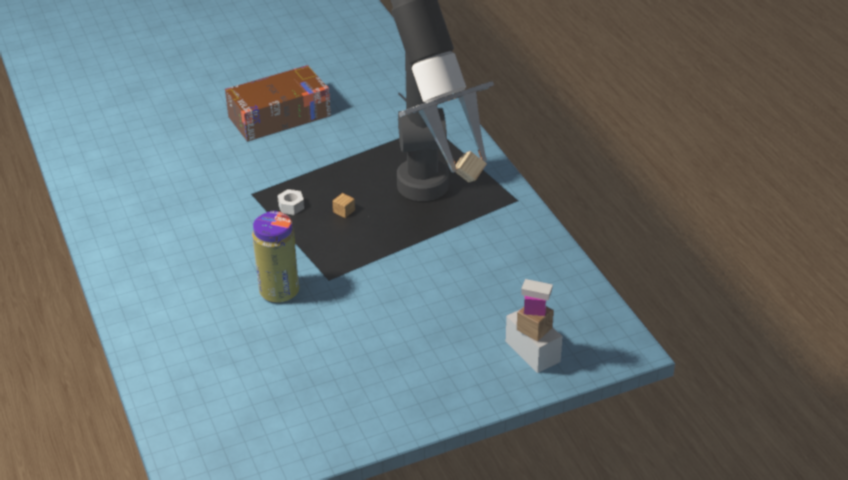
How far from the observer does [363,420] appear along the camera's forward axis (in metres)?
1.88

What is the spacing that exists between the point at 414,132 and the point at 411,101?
0.178 ft

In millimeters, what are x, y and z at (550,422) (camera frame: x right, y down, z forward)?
(299, 431, 3148)

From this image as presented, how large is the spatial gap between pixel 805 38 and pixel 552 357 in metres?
2.87

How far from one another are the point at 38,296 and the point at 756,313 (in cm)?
187.3

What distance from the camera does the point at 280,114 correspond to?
2410mm

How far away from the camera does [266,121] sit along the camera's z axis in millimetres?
2403

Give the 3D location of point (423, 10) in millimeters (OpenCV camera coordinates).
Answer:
(-1, -288, 1672)

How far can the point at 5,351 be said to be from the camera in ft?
11.01

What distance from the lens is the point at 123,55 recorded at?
2643mm

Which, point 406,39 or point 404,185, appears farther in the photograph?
point 404,185

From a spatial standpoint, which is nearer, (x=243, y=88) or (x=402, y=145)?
(x=402, y=145)

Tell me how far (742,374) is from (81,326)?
5.476 feet

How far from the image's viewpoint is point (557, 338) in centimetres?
193.2

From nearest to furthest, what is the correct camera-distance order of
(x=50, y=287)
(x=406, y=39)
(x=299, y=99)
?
(x=406, y=39)
(x=299, y=99)
(x=50, y=287)

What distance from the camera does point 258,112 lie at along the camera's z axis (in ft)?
7.82

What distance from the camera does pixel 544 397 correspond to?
1.91 m

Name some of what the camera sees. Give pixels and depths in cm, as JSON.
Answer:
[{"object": "box", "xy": [277, 103], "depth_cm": 239.3}]
